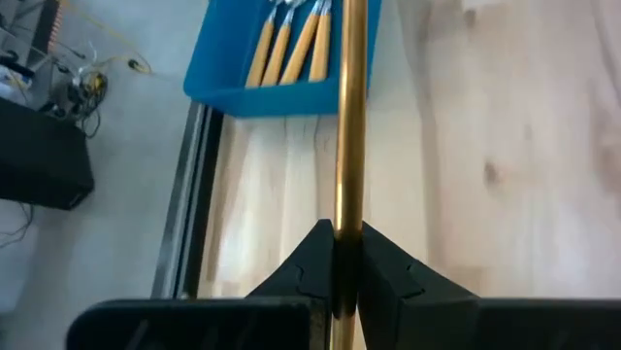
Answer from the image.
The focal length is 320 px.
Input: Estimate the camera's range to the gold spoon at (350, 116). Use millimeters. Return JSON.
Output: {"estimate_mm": 81}
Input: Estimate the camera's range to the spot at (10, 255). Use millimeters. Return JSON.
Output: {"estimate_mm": 2228}
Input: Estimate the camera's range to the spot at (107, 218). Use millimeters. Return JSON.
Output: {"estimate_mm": 1855}
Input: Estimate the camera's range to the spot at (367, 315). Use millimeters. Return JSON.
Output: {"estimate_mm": 79}
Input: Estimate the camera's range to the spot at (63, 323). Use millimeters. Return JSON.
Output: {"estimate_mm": 1750}
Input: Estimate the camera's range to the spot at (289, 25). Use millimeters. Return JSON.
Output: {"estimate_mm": 365}
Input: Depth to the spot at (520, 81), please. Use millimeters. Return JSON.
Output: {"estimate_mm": 241}
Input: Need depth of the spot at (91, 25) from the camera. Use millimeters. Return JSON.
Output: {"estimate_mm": 2777}
